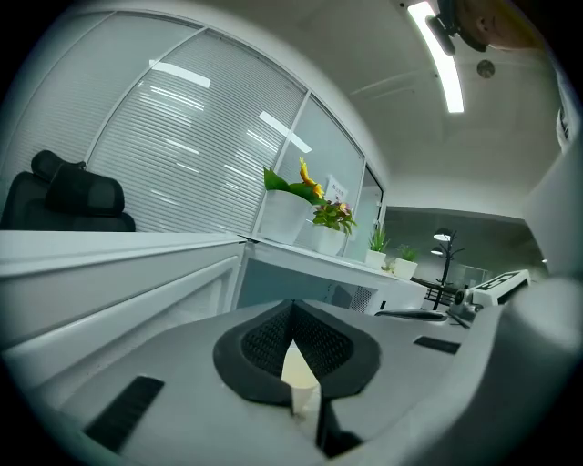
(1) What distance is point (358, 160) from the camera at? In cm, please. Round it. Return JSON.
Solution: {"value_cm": 151}
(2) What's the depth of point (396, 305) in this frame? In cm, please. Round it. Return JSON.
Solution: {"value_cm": 25}
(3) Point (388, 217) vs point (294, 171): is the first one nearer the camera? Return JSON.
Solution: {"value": false}
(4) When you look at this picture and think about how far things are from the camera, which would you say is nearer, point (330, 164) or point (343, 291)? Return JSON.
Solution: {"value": "point (343, 291)"}
